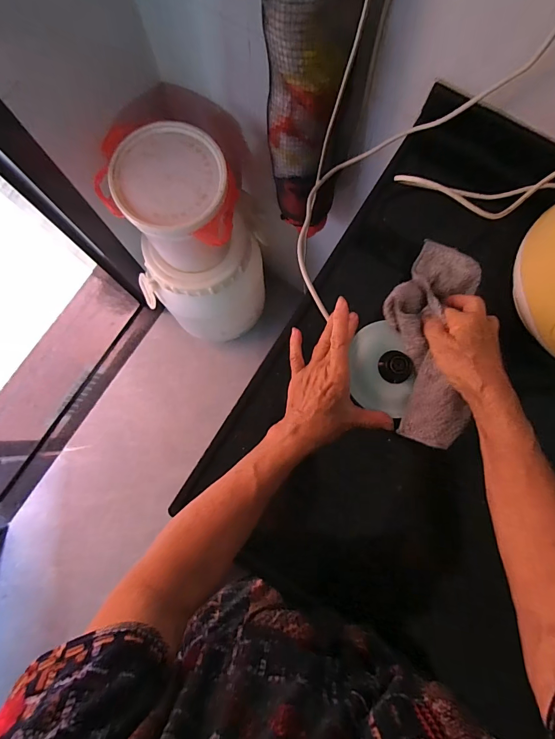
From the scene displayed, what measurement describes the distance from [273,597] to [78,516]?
1.024 meters

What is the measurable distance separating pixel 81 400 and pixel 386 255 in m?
1.085

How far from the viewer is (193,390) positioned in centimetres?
131.7

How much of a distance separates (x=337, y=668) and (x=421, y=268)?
1.297 feet

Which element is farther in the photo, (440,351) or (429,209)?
(429,209)

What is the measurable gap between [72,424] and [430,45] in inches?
51.81

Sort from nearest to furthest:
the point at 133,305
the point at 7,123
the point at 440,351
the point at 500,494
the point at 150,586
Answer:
the point at 150,586 < the point at 500,494 < the point at 440,351 < the point at 7,123 < the point at 133,305

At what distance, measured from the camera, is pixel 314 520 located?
2.728 ft

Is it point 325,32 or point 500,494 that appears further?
point 325,32

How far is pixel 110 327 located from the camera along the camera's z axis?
4.129 ft

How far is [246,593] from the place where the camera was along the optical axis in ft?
1.324

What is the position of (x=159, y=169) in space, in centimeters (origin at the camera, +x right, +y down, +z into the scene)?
(-20.4, -34.5, 63.3)

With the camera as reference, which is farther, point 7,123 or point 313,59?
point 7,123

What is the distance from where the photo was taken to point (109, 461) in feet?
3.916

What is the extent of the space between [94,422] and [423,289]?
1.136m

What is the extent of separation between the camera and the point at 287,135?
1.670ft

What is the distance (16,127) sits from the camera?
21.32 inches

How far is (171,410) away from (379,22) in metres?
1.128

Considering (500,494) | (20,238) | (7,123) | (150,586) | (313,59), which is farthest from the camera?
(20,238)

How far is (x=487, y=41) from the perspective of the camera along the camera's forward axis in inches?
15.13

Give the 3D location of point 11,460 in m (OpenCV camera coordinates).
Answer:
(-0.912, 0.311, 1.257)

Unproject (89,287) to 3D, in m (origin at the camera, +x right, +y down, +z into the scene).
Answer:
(-0.657, -0.289, 1.284)

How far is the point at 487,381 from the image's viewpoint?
0.322 meters
